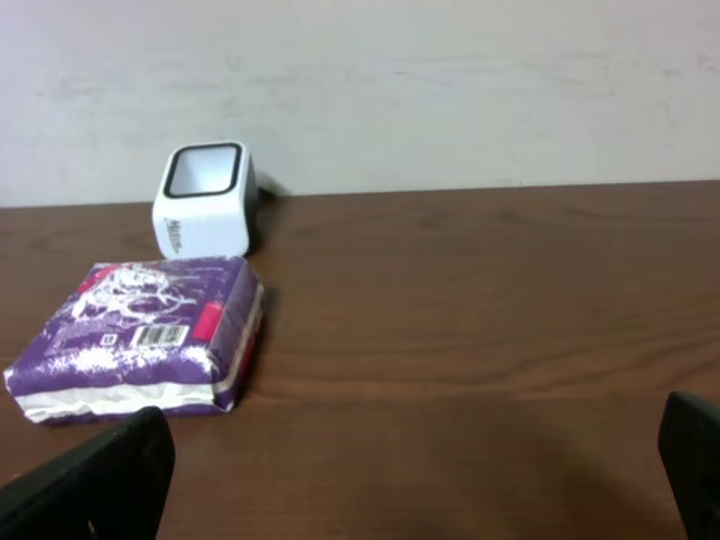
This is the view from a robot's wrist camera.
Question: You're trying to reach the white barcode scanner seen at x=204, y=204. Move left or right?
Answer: left

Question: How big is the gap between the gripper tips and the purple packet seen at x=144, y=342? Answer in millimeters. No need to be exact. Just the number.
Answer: 256

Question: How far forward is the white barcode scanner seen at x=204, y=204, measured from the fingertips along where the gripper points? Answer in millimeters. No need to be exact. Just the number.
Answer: 372

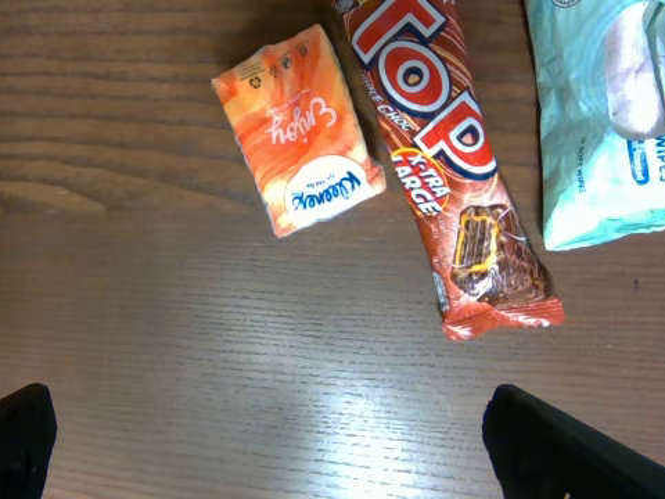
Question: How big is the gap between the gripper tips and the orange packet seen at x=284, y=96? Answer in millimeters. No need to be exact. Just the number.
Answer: 130

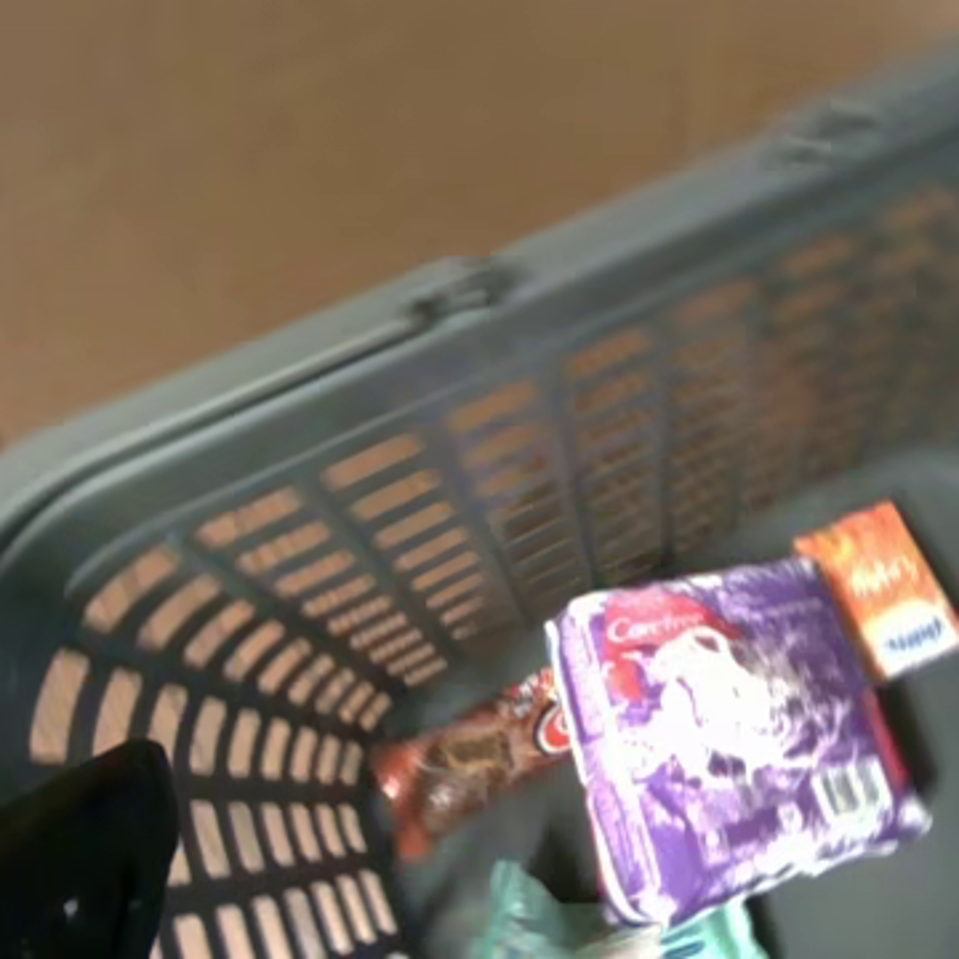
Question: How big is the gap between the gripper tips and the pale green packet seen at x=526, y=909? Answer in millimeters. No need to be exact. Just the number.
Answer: 294

